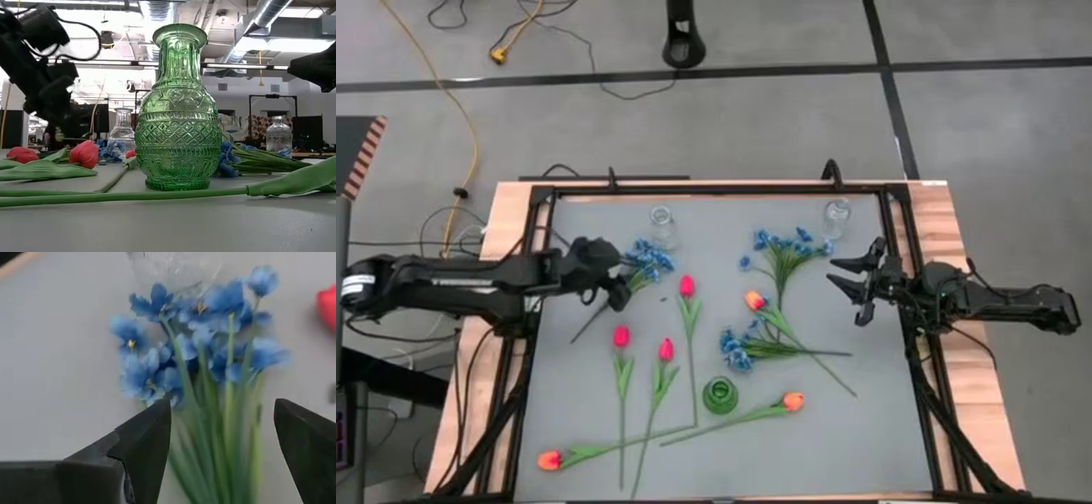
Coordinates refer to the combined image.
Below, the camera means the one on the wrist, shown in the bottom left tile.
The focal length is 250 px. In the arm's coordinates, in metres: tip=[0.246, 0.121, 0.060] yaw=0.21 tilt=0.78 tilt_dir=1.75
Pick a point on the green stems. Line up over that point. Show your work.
Green stems: pixel (216, 435)
Spot straight below the gripper: (214, 435)
Error right in the image ≈ 0.002 m
Error up in the image ≈ 0.000 m
Image right, in the arm's axes = (cos(yaw), sin(yaw)) = (cos(0.21), sin(0.21)) = (0.978, 0.208)
Image up, in the arm's axes = (-sin(yaw), cos(yaw)) = (-0.208, 0.978)
Move = error right * image right + error up * image up = 0.002 * (0.978, 0.208) + 0.000 * (-0.208, 0.978) = (0.002, 0.000) m
Goal = tip + move = (0.246, 0.121) + (0.002, 0.000) = (0.248, 0.121) m
Distance to move = sqrt(0.002^2 + 0.000^2) = 0.002 m
Lined up before the move (within 0.02 m)? 0.002 < 0.02, so yes
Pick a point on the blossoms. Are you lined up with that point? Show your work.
Blossoms: pixel (198, 335)
Spot straight below the gripper: (214, 435)
Error right in the image ≈ -0.010 m
Error up in the image ≈ 0.063 m
Image right, in the arm's axes = (cos(yaw), sin(yaw)) = (cos(0.21), sin(0.21)) = (0.978, 0.208)
Image up, in the arm's axes = (-sin(yaw), cos(yaw)) = (-0.208, 0.978)
Move = error right * image right + error up * image up = -0.010 * (0.978, 0.208) + 0.063 * (-0.208, 0.978) = (-0.023, 0.060) m
Goal = tip + move = (0.246, 0.121) + (-0.023, 0.060) = (0.223, 0.181) m
Distance to move = sqrt((-0.023)^2 + 0.060^2) = 0.064 m
Lined up (within 0.02 m)? 0.064 >= 0.02, so no
